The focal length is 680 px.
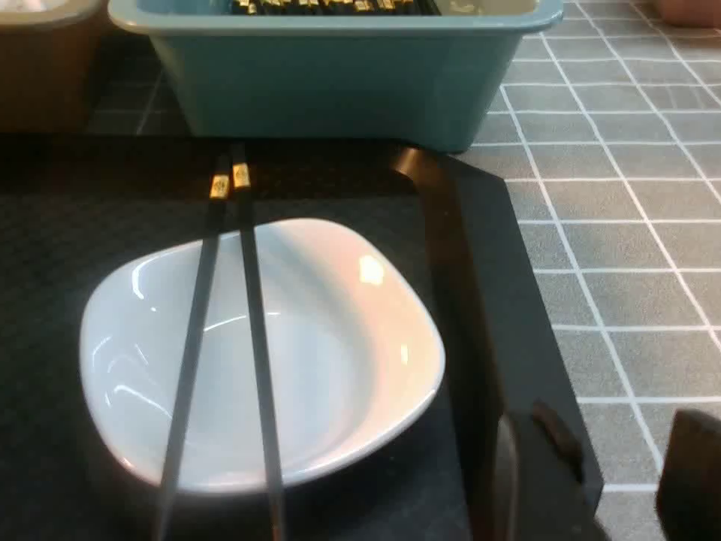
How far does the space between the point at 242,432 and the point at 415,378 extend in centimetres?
6.8

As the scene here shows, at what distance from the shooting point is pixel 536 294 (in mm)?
278

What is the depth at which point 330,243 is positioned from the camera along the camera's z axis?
302 millimetres

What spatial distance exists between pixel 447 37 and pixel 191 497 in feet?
0.818

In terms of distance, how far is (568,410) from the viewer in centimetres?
23.1

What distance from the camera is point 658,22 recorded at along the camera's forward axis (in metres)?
0.591

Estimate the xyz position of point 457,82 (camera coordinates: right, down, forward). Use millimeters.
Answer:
(53, -104, 379)

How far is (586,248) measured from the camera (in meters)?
0.357

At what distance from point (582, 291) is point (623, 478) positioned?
0.338ft

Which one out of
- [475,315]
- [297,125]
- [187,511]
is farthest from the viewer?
[297,125]

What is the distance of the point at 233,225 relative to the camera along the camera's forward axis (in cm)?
35.7

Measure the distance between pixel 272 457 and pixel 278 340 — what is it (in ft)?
0.215

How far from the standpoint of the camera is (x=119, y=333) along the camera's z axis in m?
0.269

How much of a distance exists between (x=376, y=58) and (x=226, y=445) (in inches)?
8.48

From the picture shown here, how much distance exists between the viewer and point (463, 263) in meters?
0.300

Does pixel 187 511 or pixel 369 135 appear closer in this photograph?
pixel 187 511

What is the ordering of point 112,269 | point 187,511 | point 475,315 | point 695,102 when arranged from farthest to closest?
point 695,102 → point 112,269 → point 475,315 → point 187,511

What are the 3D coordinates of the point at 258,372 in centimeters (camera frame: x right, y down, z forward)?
(-4.2, 4.2, 27.8)

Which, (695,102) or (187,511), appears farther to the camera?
(695,102)

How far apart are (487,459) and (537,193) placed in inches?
7.98

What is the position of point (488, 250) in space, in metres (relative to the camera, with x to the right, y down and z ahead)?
(0.056, -0.009, 0.298)

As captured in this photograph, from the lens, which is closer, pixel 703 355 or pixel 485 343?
pixel 485 343

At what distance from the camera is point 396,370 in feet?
0.849
